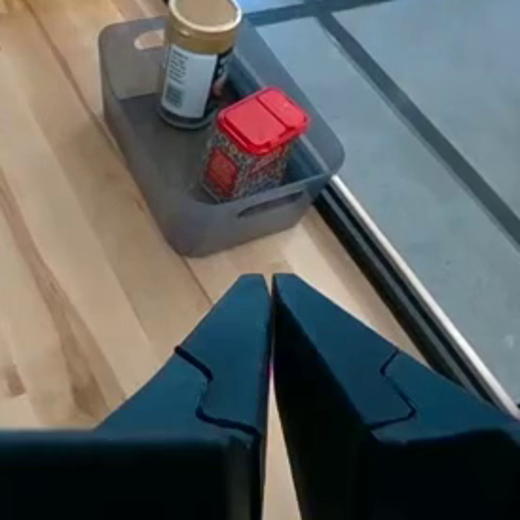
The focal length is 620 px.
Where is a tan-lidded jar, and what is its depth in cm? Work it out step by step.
Position in the image: (202, 8)
Opposite edges: (166, 54), (228, 62)
Size in pixels = √((228 − 166)² + (62 − 54)²) = 63 px
Actual size ≈ 5.0 cm
Depth = focal length × actual size / size in pixels = 620 × 5.0 / 63 = 49.2 cm
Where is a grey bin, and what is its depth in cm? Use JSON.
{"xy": [207, 224], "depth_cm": 44.5}
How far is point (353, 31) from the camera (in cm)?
220.0
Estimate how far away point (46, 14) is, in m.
0.619
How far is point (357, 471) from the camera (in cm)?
6.2
